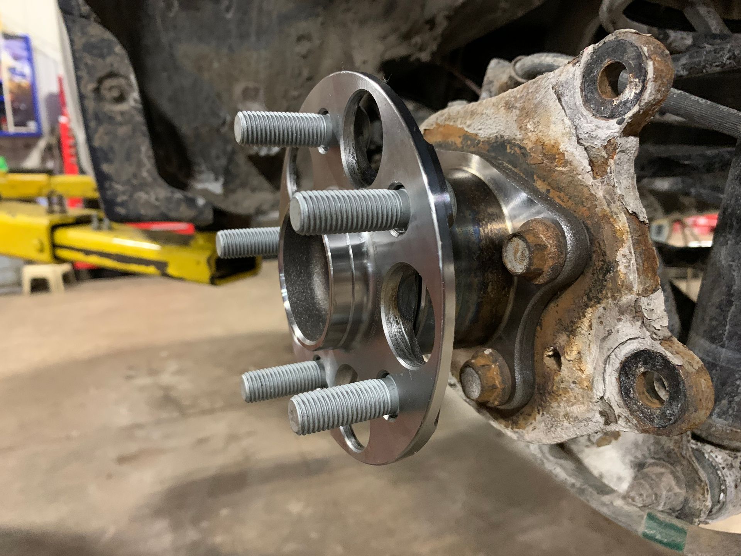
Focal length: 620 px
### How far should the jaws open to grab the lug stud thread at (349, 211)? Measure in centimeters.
1.4 centimeters.

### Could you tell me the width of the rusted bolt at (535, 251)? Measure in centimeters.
2.3 centimeters.

